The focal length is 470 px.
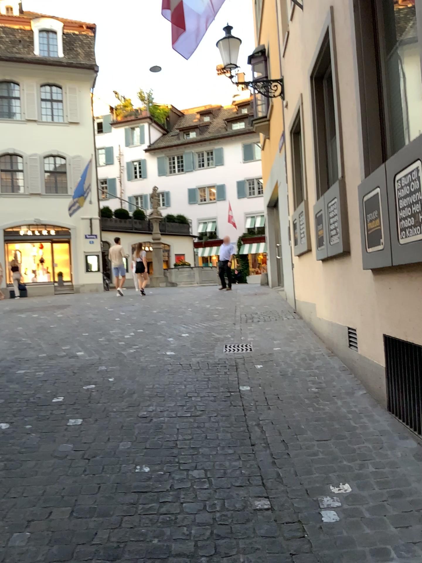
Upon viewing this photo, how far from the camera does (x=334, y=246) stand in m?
4.86

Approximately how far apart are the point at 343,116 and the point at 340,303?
6.07 feet

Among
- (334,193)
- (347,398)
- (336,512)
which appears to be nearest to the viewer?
(336,512)

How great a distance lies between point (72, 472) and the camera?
2.81 m

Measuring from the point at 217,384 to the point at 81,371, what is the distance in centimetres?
148

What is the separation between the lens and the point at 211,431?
3410mm

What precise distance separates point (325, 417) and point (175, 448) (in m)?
1.17

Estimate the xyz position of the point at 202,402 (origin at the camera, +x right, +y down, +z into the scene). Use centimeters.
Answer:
(-7, 108, 401)

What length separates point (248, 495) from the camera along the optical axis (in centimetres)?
254

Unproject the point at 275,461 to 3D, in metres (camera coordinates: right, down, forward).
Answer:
(0.40, 1.15, 2.89)

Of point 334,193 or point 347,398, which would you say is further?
point 334,193

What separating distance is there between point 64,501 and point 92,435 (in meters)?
0.82

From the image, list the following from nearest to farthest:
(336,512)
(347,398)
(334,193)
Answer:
(336,512) → (347,398) → (334,193)

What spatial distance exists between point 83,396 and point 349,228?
2795 mm

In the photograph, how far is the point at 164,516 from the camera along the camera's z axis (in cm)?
236

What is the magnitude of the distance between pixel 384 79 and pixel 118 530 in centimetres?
364

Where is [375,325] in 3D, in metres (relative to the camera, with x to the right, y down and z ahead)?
(1.30, 0.39, 3.69)

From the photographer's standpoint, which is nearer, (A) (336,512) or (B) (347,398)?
(A) (336,512)

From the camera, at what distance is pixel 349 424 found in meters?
3.38

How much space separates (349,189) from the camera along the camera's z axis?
410cm

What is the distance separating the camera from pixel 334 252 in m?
4.88

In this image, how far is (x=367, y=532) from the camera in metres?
2.17
